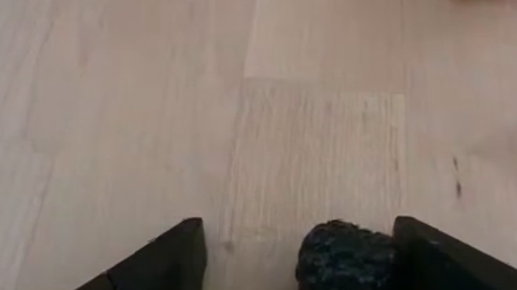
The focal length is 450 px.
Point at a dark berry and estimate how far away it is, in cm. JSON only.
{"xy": [344, 283], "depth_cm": 8.2}
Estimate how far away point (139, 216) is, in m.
0.104
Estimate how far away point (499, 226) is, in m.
0.096
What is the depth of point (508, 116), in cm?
10.9
